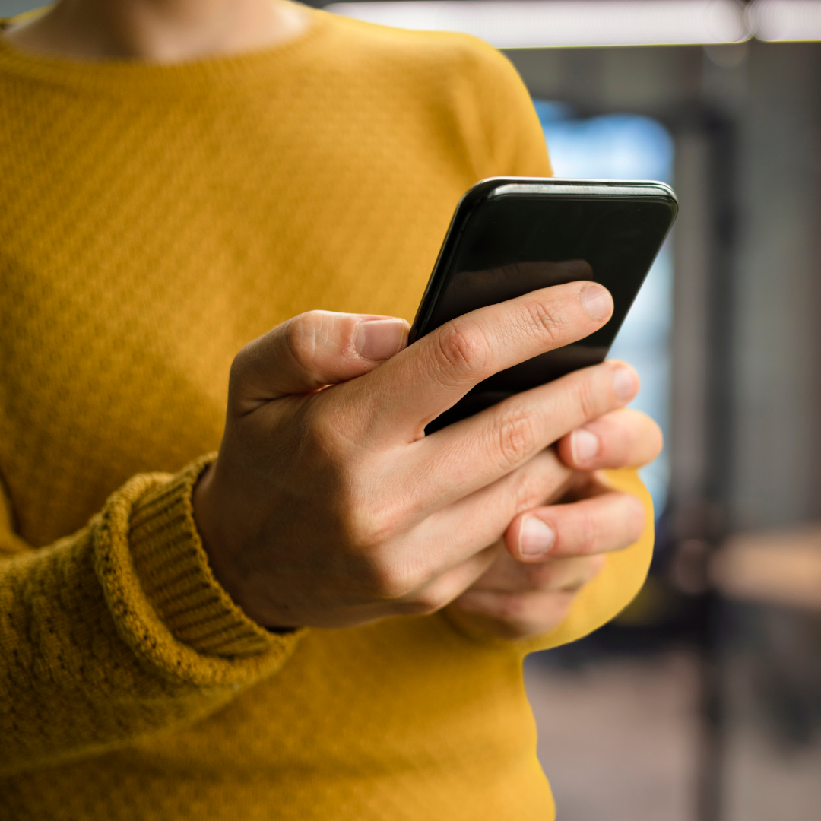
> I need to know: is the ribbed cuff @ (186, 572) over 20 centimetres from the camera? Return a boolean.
true
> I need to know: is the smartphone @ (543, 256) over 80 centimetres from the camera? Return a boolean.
false
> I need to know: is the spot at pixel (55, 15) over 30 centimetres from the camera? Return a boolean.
true
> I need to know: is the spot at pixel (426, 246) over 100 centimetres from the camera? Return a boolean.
false
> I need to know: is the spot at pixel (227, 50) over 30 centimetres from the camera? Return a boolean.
true
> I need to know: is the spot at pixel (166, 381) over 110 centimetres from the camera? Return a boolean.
false
